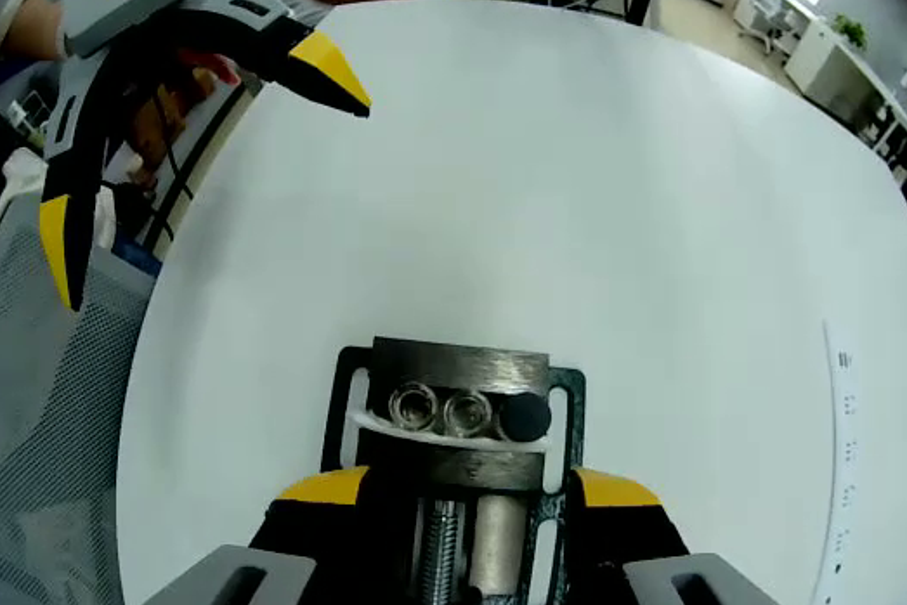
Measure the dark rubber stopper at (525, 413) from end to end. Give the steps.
Physical size ~ 1.8 cm
Edge pixels: (525, 392), (525, 441)
Size in pixels = 441 - 392 = 49 px
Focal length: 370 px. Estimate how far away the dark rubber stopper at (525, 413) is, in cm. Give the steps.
Depth = focal length * physical size / size in pixels = 370 * 1.8 / 49 = 13.6 cm
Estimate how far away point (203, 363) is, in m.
0.200
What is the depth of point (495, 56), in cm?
32.8
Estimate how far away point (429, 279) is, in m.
0.223
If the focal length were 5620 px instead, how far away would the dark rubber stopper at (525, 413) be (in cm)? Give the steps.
Depth = focal length * physical size / size in pixels = 5620 * 1.8 / 49 = 206.4 cm
